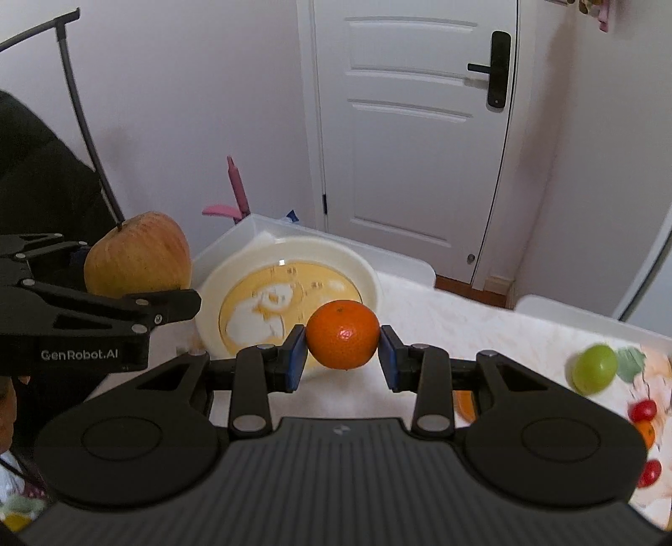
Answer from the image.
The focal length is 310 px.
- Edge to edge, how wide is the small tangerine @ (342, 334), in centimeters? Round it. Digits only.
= 3
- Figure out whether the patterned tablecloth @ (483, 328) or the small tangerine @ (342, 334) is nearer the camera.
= small tangerine
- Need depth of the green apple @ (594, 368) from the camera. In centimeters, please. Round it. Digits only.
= 21
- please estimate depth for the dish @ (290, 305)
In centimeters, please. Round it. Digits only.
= 35
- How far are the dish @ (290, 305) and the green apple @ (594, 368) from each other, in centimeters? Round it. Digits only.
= 34
